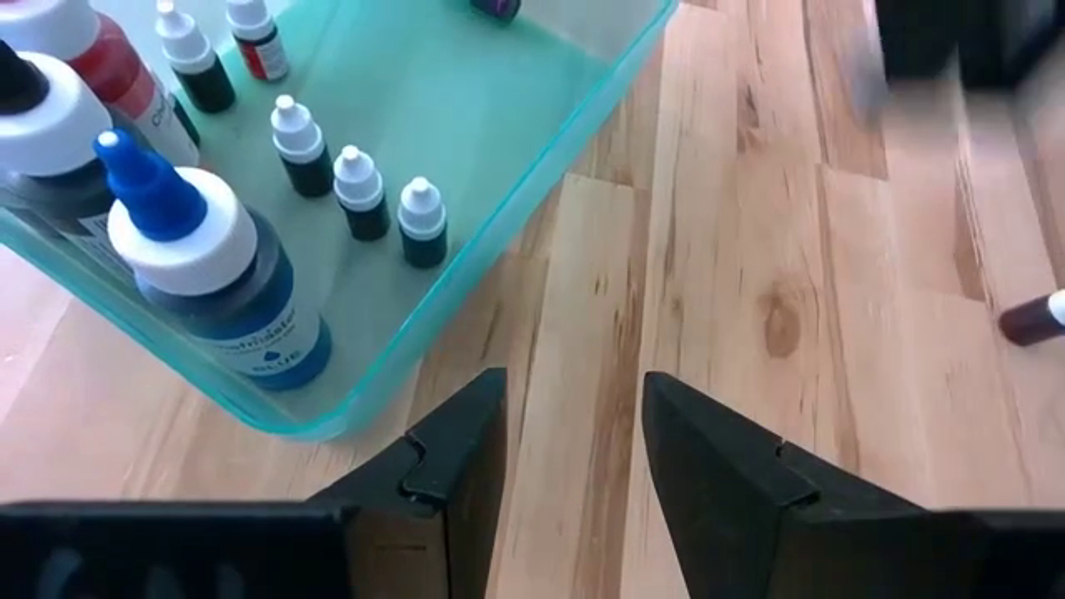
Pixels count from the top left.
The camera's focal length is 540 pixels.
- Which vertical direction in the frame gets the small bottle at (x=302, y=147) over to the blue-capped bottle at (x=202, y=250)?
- Down.
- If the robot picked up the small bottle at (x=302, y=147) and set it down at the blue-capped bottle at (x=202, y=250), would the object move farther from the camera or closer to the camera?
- Closer.
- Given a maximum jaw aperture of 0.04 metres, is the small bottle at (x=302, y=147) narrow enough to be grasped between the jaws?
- Yes.
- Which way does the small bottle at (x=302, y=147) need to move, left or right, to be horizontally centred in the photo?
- Right.
